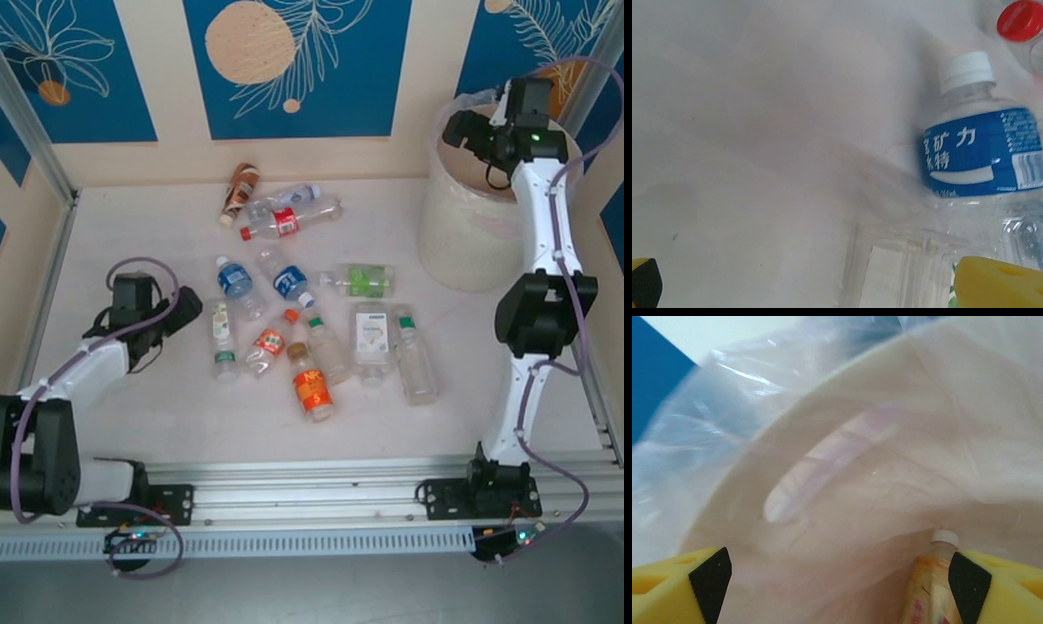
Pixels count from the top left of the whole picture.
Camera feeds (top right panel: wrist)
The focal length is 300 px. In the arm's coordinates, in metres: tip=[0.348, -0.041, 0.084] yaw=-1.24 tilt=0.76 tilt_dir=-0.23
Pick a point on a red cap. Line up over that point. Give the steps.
Red cap: at (1020, 19)
Going straight down, the gripper lands at: (748, 250)
Error right in the image ~ 0.197 m
Error up in the image ~ 0.162 m
Image right, in the arm's axes = (cos(yaw), sin(yaw)) = (cos(-1.24), sin(-1.24)) = (0.325, -0.946)
Image up, in the arm's axes = (-sin(yaw), cos(yaw)) = (0.946, 0.325)
Move = error right * image right + error up * image up = 0.197 * (0.325, -0.946) + 0.162 * (0.946, 0.325) = (0.217, -0.134) m
Target = tip + move = (0.348, -0.041) + (0.217, -0.134) = (0.565, -0.175) m
Length of the move = sqrt(0.217**2 + (-0.134)**2) = 0.255 m
Lined up to begin with (within 0.02 m)? 0.255 >= 0.02, so no
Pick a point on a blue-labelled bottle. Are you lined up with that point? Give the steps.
Blue-labelled bottle: at (979, 155)
Going straight down, the gripper lands at: (748, 250)
Error right in the image ~ 0.118 m
Error up in the image ~ 0.049 m
Image right, in the arm's axes = (cos(yaw), sin(yaw)) = (cos(-1.24), sin(-1.24)) = (0.325, -0.946)
Image up, in the arm's axes = (-sin(yaw), cos(yaw)) = (0.946, 0.325)
Move = error right * image right + error up * image up = 0.118 * (0.325, -0.946) + 0.049 * (0.946, 0.325) = (0.085, -0.096) m
Target = tip + move = (0.348, -0.041) + (0.085, -0.096) = (0.433, -0.137) m
Length of the move = sqrt(0.085**2 + (-0.096)**2) = 0.128 m
Lined up (within 0.02 m)? 0.128 >= 0.02, so no
